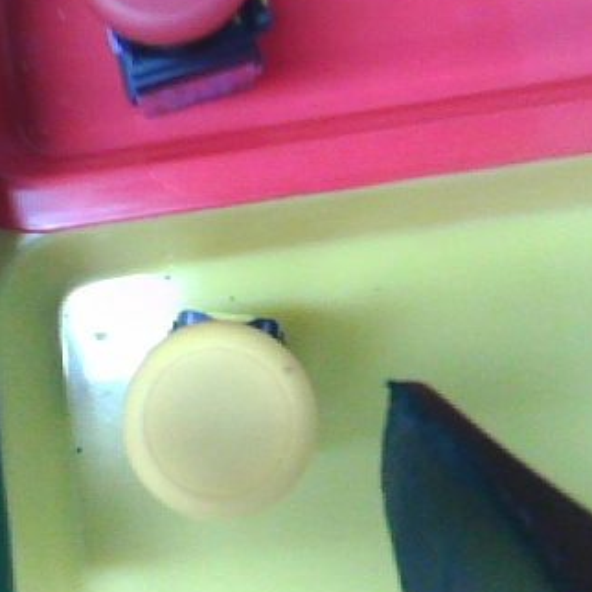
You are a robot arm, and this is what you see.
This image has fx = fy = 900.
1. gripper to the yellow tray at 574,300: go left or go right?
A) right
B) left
A) right
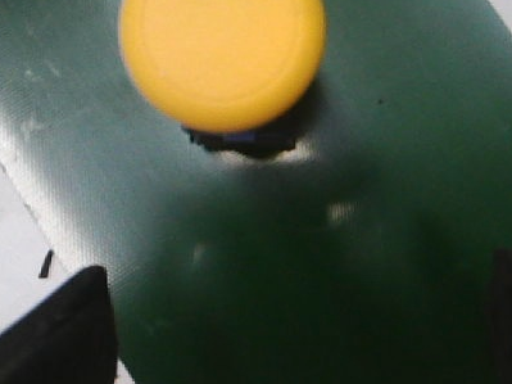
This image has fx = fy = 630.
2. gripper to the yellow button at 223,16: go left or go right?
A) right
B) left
B) left
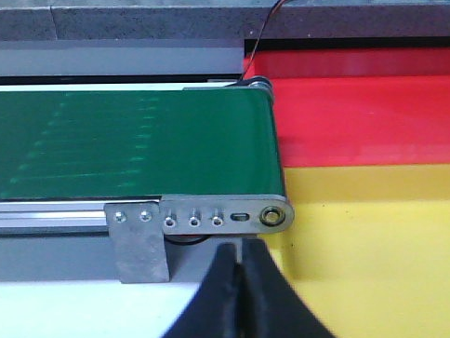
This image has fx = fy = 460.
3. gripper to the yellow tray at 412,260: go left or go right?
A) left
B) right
B) right
